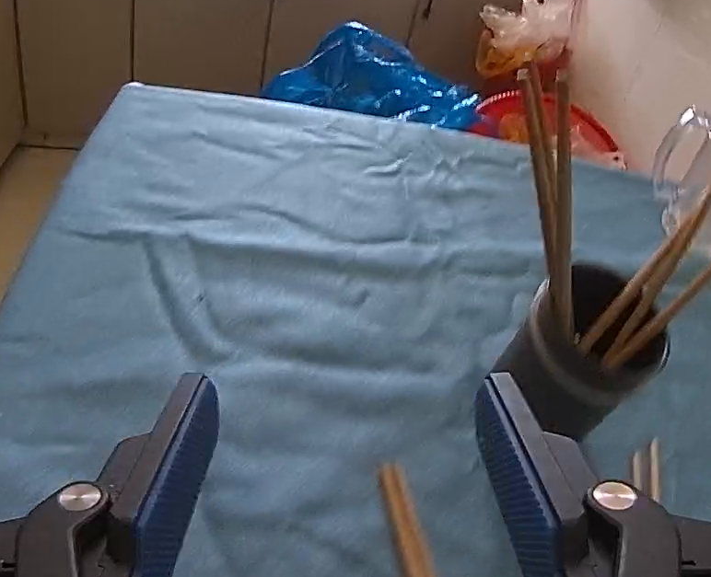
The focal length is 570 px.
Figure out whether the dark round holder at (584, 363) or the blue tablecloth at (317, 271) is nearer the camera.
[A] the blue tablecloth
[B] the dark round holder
B
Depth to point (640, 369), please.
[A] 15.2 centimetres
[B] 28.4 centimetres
B
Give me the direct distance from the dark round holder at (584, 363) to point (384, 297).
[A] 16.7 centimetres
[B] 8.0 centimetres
A
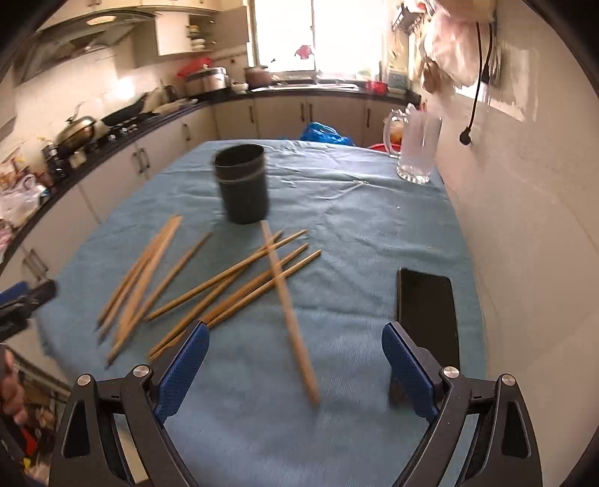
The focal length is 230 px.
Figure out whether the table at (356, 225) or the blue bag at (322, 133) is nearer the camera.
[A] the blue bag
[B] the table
B
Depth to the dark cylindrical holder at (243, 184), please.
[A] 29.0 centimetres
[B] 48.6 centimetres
A
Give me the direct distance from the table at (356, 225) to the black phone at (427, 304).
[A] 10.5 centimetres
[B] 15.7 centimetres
B
